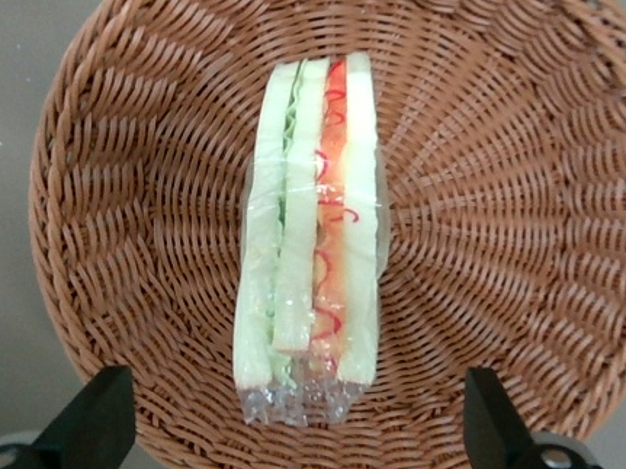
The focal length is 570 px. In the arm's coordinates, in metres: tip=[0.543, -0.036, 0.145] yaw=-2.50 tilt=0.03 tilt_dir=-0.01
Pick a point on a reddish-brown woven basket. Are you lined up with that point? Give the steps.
Reddish-brown woven basket: pixel (533, 141)
Spot straight below the gripper: (309, 347)
Offset right in the picture ≈ 0.105 m
Offset up in the picture ≈ 0.060 m
Picture right, in the arm's axes = (cos(yaw), sin(yaw)) = (cos(-2.50), sin(-2.50)) = (-0.801, -0.598)
Picture up, in the arm's axes = (-sin(yaw), cos(yaw)) = (0.598, -0.801)
Move = offset right × picture right + offset up × picture up = 0.105 × (-0.801, -0.598) + 0.060 × (0.598, -0.801) = (-0.048, -0.111) m
Target = tip + move = (0.543, -0.036) + (-0.048, -0.111) = (0.495, -0.147) m
Distance to move = √((-0.048)² + (-0.111)²) = 0.121 m
Lined up (within 0.02 m)? 0.121 ≥ 0.02, so no
